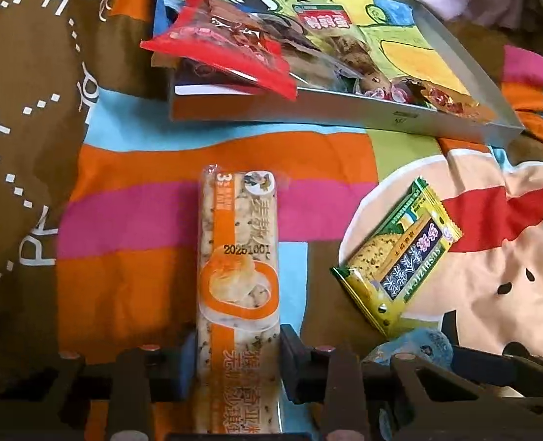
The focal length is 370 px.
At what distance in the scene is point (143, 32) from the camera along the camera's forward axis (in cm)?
24.5

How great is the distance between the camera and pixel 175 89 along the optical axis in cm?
17.4

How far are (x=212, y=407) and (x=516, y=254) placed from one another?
282 millimetres

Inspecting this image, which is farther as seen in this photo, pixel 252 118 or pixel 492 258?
pixel 492 258

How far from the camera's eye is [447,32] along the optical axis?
0.396m

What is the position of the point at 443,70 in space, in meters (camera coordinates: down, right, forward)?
(-0.183, 0.210, 0.386)

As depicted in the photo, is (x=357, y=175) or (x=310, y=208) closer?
(x=310, y=208)

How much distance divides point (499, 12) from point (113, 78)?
590mm

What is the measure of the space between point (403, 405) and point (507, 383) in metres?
0.167

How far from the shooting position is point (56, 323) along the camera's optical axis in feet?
0.471

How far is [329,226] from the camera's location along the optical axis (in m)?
0.224

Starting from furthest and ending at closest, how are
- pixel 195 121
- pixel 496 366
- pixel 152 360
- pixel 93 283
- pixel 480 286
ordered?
pixel 480 286 → pixel 195 121 → pixel 496 366 → pixel 93 283 → pixel 152 360

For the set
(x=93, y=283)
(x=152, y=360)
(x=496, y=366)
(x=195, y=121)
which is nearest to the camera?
(x=152, y=360)

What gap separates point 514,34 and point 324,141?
516 mm

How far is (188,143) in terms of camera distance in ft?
0.752

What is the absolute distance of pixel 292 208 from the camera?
0.703ft

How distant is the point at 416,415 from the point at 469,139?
0.315 metres

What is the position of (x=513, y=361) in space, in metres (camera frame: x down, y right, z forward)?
(0.082, 0.151, 0.179)

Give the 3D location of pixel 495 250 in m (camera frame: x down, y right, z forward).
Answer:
(0.022, 0.192, 0.273)

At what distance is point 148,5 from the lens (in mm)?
258

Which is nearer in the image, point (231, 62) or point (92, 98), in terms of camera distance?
point (231, 62)

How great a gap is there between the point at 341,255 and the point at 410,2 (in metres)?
0.412

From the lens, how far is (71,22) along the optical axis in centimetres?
17.7
